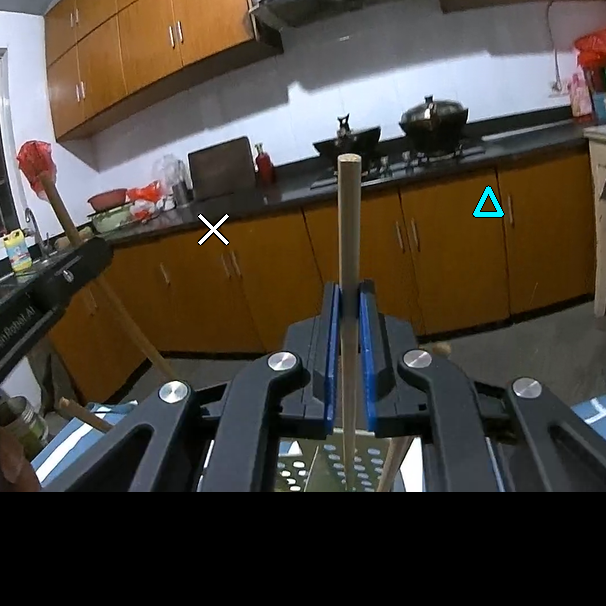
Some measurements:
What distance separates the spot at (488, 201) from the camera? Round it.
1.2 m.
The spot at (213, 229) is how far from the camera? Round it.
1.5 m.
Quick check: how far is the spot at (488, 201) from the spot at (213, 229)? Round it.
1.1 m.
